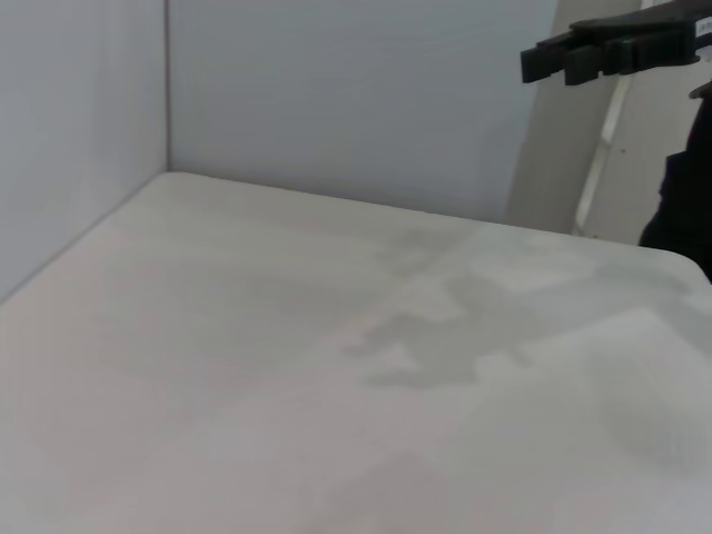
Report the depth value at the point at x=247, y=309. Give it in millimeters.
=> I'd say 539 mm.
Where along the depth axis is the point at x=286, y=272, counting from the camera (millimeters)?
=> I'd estimate 601 mm.
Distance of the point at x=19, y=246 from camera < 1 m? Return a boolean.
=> true
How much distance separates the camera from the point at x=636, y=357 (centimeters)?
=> I'd say 54.4 cm.
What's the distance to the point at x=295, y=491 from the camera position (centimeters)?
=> Depth: 38.2 cm.
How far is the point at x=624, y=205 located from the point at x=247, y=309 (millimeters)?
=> Roughly 1486 mm.
